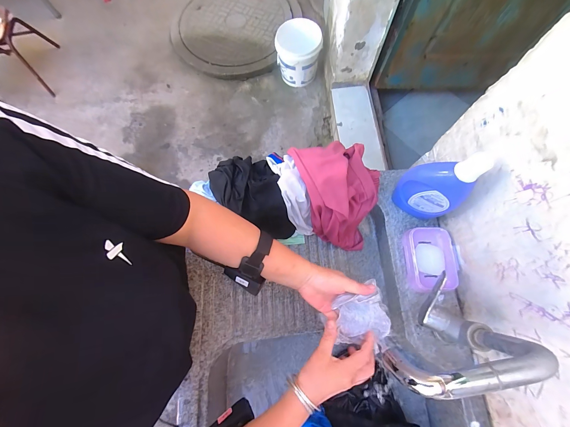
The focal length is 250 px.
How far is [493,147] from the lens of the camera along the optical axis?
0.400 m

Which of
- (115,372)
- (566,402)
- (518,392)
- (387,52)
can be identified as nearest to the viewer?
(115,372)

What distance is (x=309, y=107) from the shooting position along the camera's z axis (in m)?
1.617

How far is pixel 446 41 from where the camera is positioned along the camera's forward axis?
115.8 centimetres

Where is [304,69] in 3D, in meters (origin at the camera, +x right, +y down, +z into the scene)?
(0.113, -0.844, 1.473)

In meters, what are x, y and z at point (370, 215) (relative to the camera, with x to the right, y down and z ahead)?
(0.211, 0.006, 0.622)

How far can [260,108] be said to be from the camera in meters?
1.665

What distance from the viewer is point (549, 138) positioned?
31.6 centimetres

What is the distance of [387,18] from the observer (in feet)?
3.614

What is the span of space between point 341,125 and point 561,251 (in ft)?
3.996

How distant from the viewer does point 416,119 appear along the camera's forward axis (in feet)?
4.745

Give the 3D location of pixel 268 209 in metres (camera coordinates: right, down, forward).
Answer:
(-0.033, -0.007, 0.494)

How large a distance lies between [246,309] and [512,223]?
0.480m

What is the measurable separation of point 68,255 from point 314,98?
1.646m

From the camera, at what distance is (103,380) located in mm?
222

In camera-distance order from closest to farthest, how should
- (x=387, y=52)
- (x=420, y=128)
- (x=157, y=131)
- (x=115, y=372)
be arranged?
(x=115, y=372), (x=387, y=52), (x=420, y=128), (x=157, y=131)

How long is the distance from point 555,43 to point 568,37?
0.45 inches

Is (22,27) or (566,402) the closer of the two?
(566,402)

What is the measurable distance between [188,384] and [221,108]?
1530mm

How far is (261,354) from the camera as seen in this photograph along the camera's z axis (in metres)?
0.630

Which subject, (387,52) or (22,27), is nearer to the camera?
(387,52)

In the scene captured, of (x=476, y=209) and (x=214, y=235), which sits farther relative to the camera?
(x=476, y=209)

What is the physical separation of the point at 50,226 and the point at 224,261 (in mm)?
233
